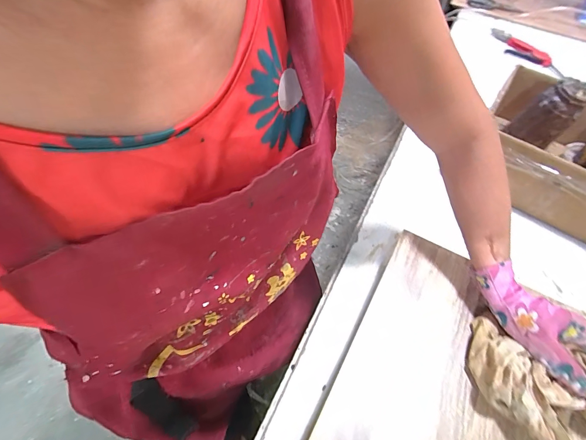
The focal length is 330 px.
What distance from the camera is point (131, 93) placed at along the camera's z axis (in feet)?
0.511

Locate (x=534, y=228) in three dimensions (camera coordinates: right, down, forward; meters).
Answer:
(0.435, 0.016, 0.561)

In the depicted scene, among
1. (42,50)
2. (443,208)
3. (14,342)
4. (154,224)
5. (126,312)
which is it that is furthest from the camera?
(14,342)

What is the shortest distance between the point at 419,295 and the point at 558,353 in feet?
0.487

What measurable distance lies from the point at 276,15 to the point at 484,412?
0.412 metres

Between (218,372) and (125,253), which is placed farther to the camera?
(218,372)

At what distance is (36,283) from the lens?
184 millimetres

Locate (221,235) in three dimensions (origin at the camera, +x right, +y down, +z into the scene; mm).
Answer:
(-53, 11, 253)

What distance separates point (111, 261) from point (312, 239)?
218 mm

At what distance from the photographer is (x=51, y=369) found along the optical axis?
4.141ft

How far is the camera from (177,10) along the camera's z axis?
0.156 m

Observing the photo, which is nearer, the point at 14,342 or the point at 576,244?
the point at 576,244

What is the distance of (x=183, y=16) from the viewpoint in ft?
0.519

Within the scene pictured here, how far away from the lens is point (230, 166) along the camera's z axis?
0.218 metres

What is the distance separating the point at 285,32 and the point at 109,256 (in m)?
0.167

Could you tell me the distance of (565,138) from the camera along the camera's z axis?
65.9 centimetres

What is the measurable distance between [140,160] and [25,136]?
4.5cm

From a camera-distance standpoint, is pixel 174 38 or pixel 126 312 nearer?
pixel 174 38

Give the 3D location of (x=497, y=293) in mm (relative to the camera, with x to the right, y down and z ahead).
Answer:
(236, 85, 362)

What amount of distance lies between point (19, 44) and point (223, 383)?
1.349 ft

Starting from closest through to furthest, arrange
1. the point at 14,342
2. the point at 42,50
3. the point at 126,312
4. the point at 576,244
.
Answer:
the point at 42,50 → the point at 126,312 → the point at 576,244 → the point at 14,342

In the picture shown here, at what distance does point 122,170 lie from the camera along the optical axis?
172mm

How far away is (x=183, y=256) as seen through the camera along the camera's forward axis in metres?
0.233
